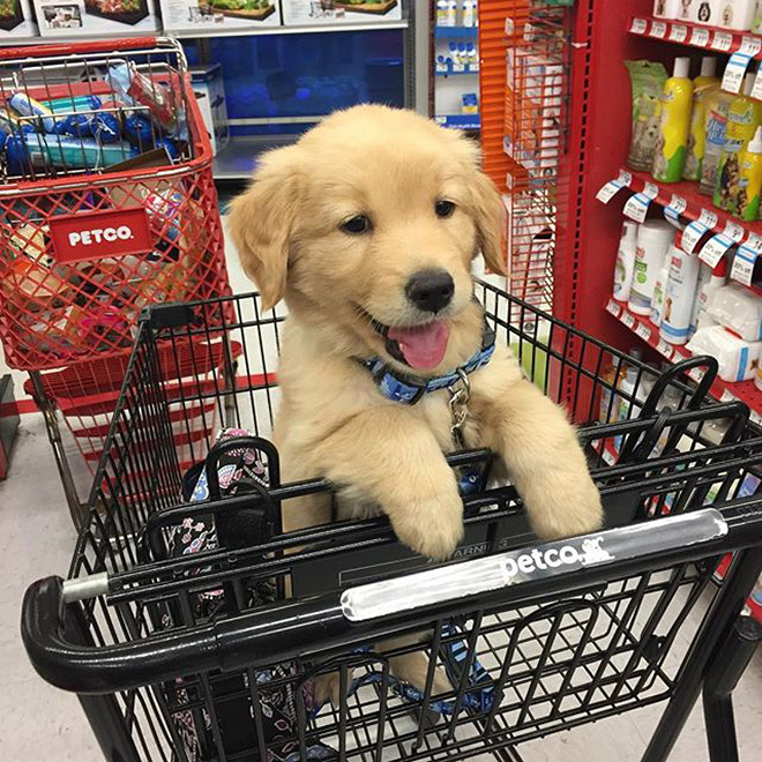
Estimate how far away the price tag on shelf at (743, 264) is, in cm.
157.3
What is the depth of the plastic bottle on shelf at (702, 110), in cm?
181.5
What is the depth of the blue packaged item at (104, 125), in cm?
191.7
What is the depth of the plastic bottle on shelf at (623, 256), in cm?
207.4
